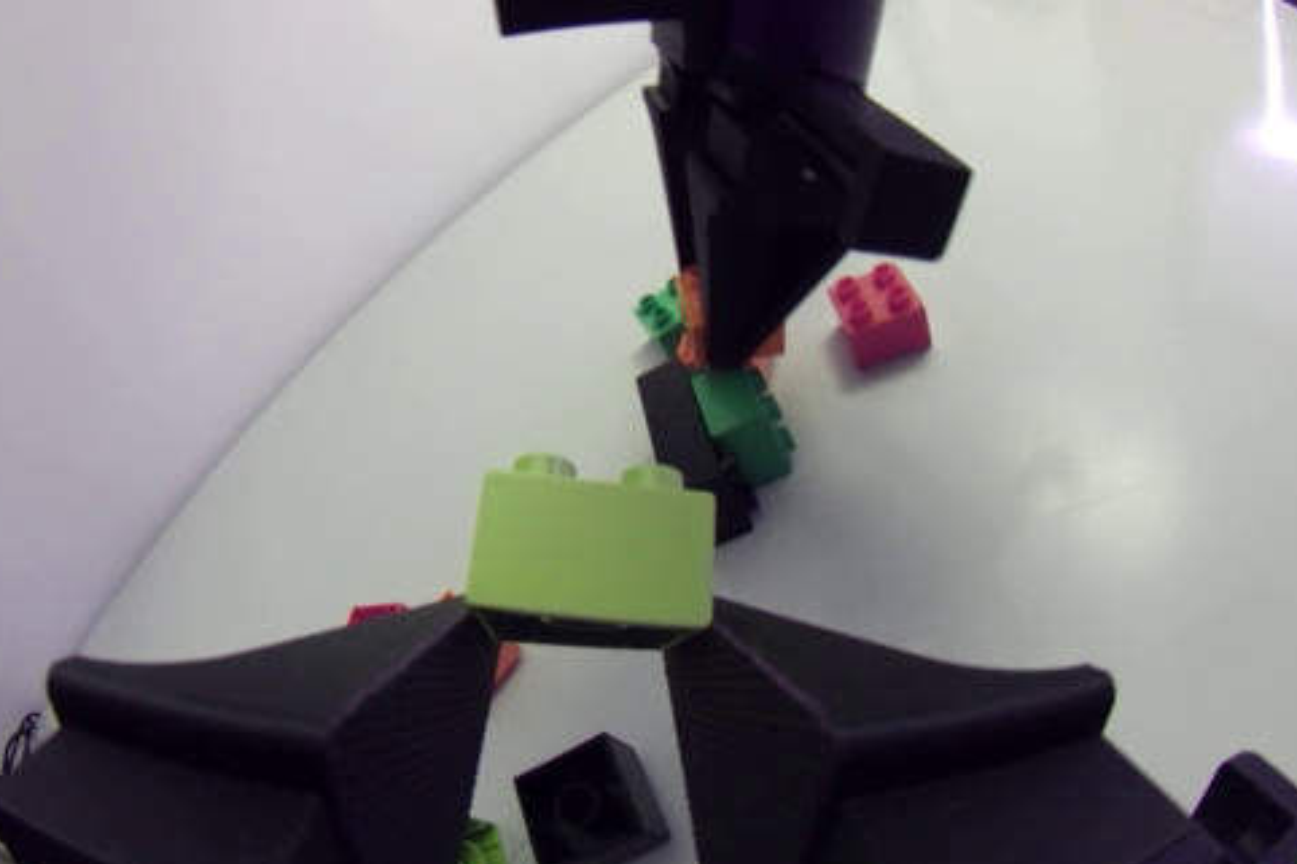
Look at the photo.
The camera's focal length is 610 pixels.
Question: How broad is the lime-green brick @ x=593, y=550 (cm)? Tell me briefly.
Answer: To fit around the lime-green brick @ x=593, y=550, the fingers should spread 1.9 centimeters.

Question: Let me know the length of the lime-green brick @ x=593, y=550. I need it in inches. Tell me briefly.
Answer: A ruler laid along the lime-green brick @ x=593, y=550 would read about 1.3 inches.

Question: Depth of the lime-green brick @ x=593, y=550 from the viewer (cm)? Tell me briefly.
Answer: The lime-green brick @ x=593, y=550 sits 8.1 centimeters from the camera.

